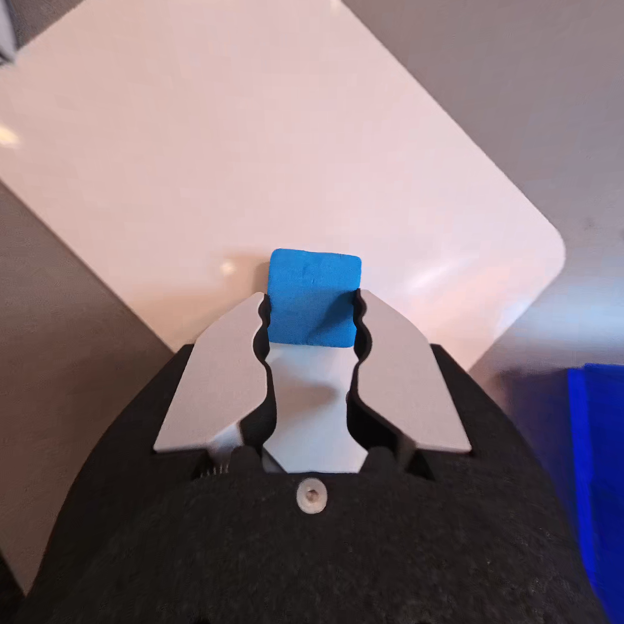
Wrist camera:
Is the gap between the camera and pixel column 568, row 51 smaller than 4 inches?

no

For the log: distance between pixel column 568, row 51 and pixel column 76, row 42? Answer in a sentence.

Going straight from pixel column 568, row 51 to pixel column 76, row 42 covers 13 inches.

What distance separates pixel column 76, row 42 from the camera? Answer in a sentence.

From the lens, pixel column 76, row 42 is about 6 inches away.

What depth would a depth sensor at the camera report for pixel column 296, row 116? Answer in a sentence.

From where the picture was taken, pixel column 296, row 116 is about 6 inches away.

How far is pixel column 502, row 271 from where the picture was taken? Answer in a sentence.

The image puts pixel column 502, row 271 at a depth of 7 inches.

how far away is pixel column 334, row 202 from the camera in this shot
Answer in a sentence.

In this image, the depth of pixel column 334, row 202 is roughly 6 inches.

